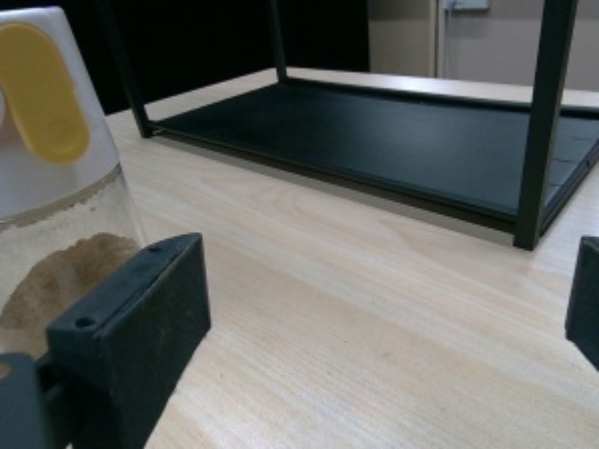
**Question:** How far into the scene is the surface at 465,331, counting from the camera, in inches?
**Answer:** 9.1 inches.

**Question:** How far into the scene is the surface at 551,375, counting from the camera, in inches?
**Answer:** 7.8 inches.

**Question:** How far into the scene is the surface at 467,221, counting from the camera, in inches?
**Answer:** 12.3 inches.

